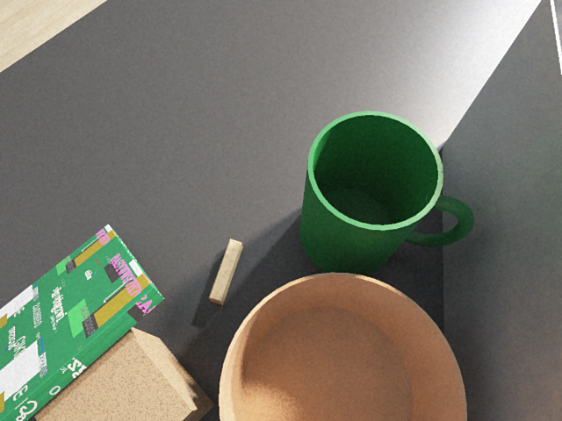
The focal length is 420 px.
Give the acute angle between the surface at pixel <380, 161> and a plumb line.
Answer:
0 degrees
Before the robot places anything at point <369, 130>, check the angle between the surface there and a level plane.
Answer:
90 degrees
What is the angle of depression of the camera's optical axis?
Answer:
67 degrees
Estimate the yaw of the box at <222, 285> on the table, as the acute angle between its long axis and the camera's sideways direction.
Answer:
73 degrees
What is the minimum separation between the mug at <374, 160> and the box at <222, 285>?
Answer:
0.05 m
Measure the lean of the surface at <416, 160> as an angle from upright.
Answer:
0 degrees
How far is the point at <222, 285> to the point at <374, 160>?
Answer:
0.15 m
